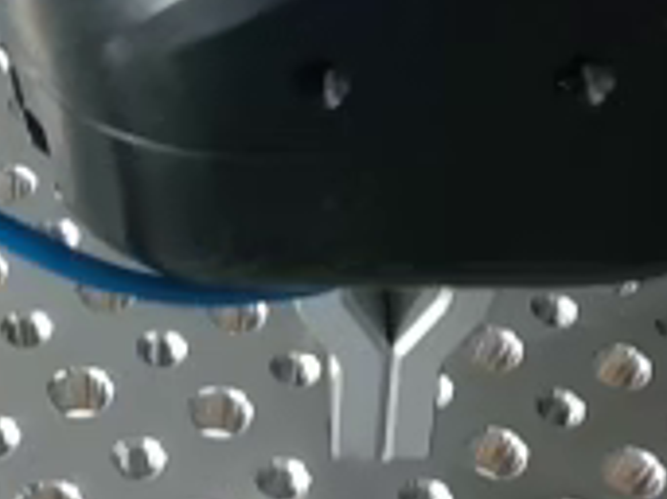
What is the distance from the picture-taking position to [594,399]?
0.589ft

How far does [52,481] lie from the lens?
15.5 cm

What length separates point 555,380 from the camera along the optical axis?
18.1 centimetres

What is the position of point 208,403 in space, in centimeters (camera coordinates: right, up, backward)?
(-1.8, -2.2, -17.0)

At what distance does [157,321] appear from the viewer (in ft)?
0.580

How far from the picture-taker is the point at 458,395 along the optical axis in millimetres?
176

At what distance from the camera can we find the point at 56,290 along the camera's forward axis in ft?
0.583

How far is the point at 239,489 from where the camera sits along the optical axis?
159mm

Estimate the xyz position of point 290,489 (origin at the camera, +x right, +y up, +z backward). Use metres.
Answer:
(-0.006, -0.033, -0.162)

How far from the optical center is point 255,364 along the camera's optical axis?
6.86 inches

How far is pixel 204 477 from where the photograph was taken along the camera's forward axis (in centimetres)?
16.0

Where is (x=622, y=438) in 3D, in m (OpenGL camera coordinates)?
(0.043, -0.028, -0.175)

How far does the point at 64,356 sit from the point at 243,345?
0.087 ft
